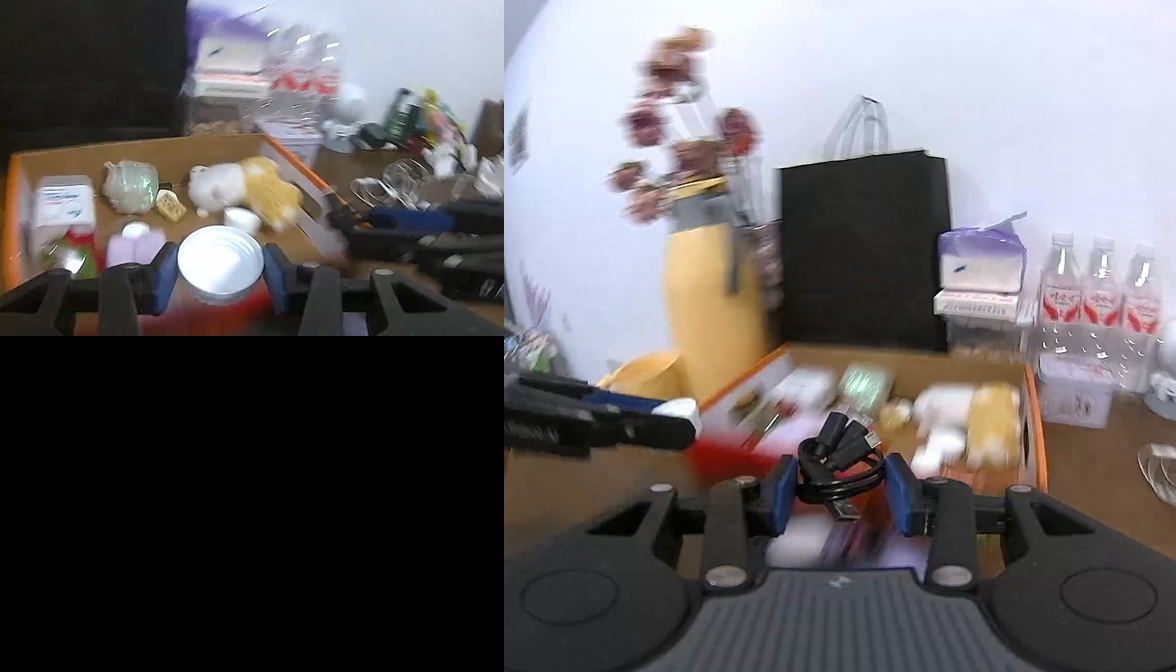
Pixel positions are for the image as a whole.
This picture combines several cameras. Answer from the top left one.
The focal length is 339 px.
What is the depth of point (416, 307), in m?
0.075
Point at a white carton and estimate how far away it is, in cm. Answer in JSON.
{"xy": [66, 210], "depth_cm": 29.7}
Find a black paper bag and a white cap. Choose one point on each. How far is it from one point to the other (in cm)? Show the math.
Black paper bag: at (93, 47), depth ~ 35.3 cm
White cap: at (136, 230), depth ~ 30.1 cm
Difference in the image plane ~ 20.8 cm
Depth difference = 35.3 - 30.1 = 5.2 cm
Total distance = sqrt(difference in the image plane**2 + depth difference**2) = sqrt(20.8**2 + 5.2**2) = 21.4 cm
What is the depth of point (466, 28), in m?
0.671
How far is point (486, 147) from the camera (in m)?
0.920
